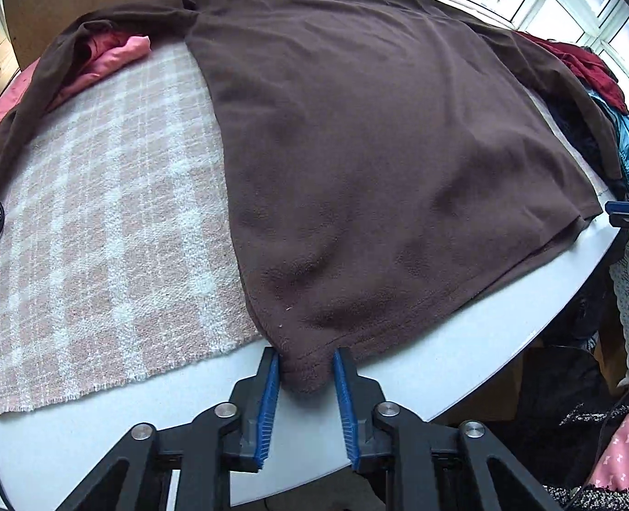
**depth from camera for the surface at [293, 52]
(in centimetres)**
16.5 cm

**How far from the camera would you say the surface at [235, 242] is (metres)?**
0.114 m

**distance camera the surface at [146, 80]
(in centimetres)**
15.3 cm

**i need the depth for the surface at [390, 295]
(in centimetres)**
11.7 cm

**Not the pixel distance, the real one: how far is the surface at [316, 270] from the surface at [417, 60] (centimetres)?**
21.6 cm

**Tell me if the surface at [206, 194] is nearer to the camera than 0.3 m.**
Yes

